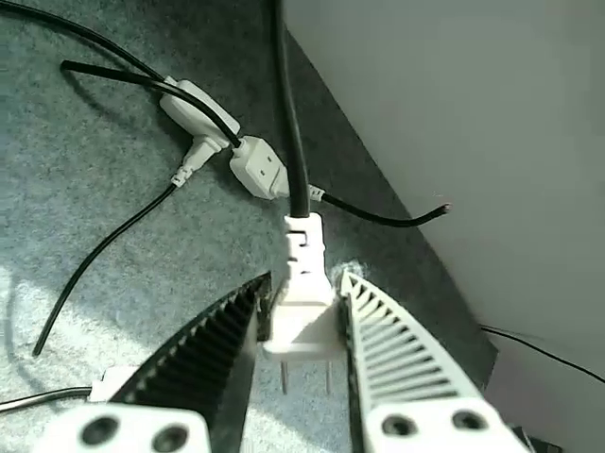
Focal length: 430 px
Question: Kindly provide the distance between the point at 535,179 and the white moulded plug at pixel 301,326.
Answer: Estimated: 34 cm.

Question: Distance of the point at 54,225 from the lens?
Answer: Somewhere near 25 cm.

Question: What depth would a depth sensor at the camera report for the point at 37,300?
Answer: The depth is 24 cm.

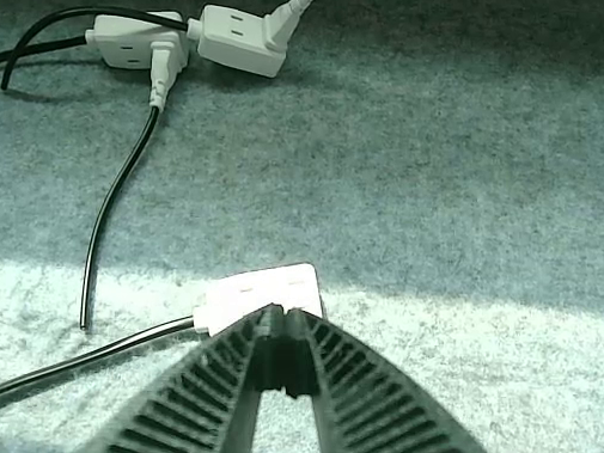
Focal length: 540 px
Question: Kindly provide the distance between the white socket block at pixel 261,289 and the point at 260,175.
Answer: Estimated: 8 cm.

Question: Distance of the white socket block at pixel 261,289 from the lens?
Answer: Somewhere near 24 cm.

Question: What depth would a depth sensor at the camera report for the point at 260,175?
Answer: The depth is 30 cm.

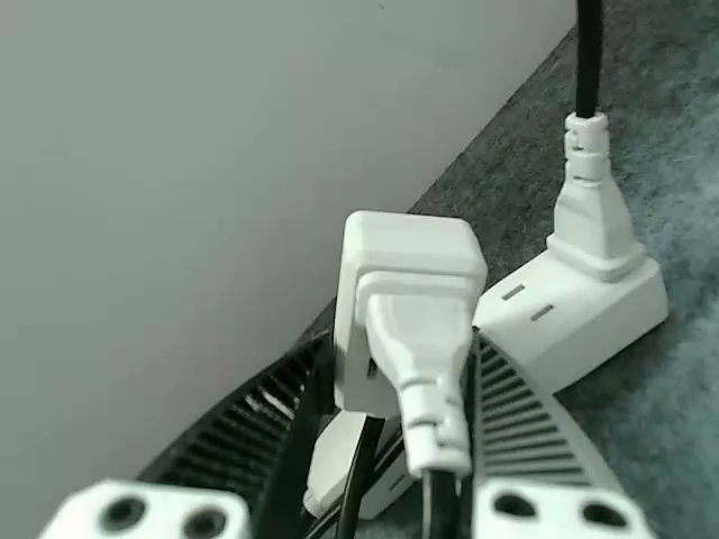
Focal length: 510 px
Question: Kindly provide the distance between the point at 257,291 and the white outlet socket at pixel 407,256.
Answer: Estimated: 15 cm.

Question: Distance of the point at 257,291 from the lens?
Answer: Somewhere near 25 cm.

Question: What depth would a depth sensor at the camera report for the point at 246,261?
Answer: The depth is 24 cm.

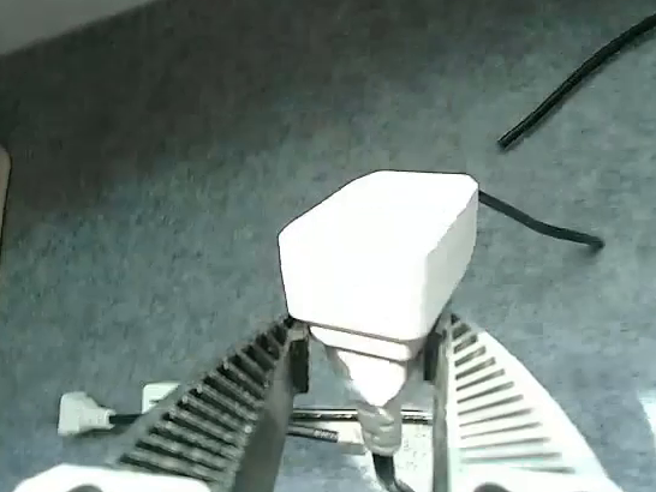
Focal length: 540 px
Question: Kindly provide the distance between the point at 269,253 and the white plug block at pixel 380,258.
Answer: Estimated: 19 cm.

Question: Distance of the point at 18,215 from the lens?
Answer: Somewhere near 35 cm.

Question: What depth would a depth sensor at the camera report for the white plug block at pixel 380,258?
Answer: The depth is 10 cm.

